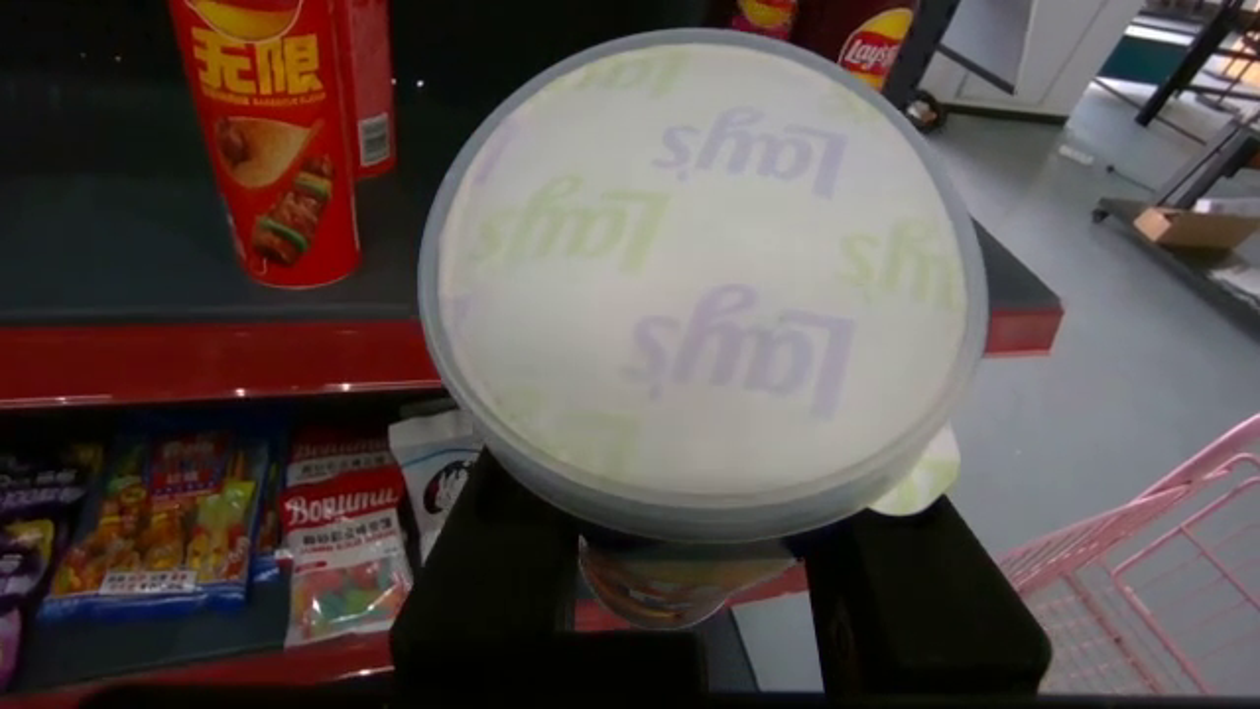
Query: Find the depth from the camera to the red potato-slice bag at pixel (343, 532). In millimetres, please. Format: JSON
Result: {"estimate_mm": 680}
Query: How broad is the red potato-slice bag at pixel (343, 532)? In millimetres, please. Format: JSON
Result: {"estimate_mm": 107}
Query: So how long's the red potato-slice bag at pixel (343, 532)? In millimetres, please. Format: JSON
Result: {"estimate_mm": 161}
